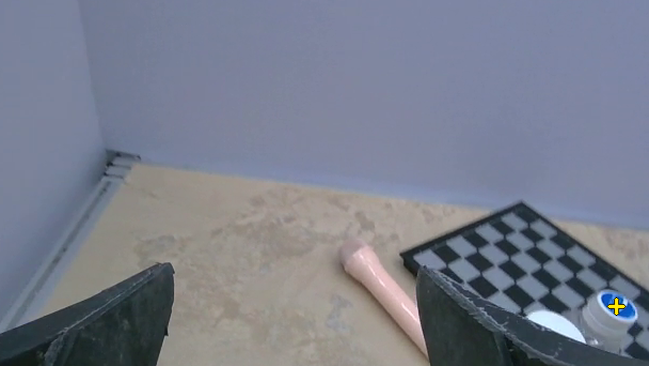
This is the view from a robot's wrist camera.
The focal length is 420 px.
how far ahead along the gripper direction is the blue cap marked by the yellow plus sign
For the fingertips to be even with the blue cap marked by the yellow plus sign, the arm must advance 2.9 inches.
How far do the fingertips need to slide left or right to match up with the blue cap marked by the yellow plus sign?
In the left-right direction, the blue cap marked by the yellow plus sign is displaced from the claw by 9.5 inches to the right.
